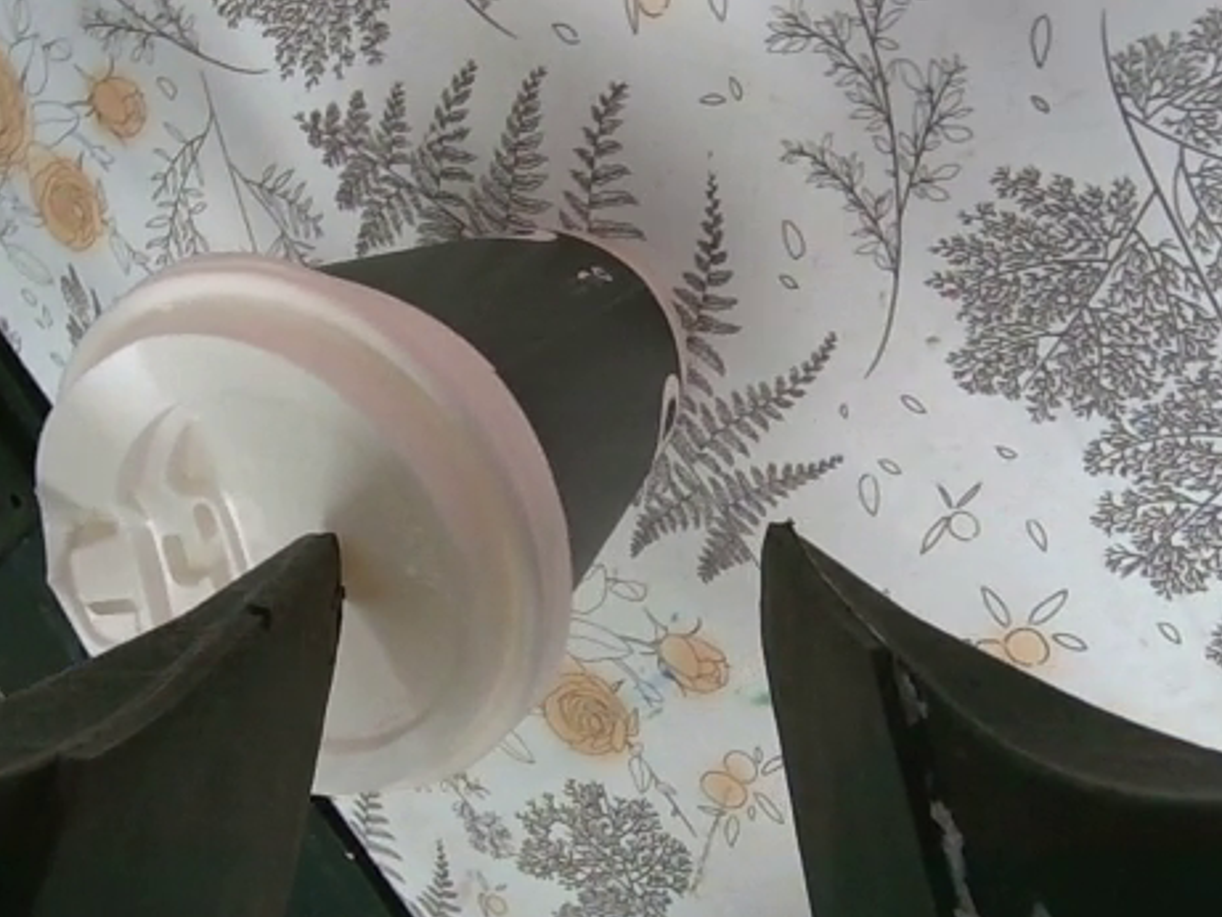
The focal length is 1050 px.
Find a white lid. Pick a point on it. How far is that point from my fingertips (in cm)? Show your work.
Where the fingertips would meet: at (550, 556), depth ≈ 14.9 cm
White lid: at (255, 404), depth ≈ 14.3 cm
Forward = object depth − fingertip depth = 14.3 − 14.9 = -0.6 cm
Right of the fingertips ≈ -4.1 cm
Down from the fingertips ≈ -2.2 cm
Total distance = √(forward² + right² + down²) = √((-0.6)² + (-4.1)² + (-2.2)²) = 4.7 cm
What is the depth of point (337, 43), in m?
0.254
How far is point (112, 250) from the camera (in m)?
0.310
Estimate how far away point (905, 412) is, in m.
0.224
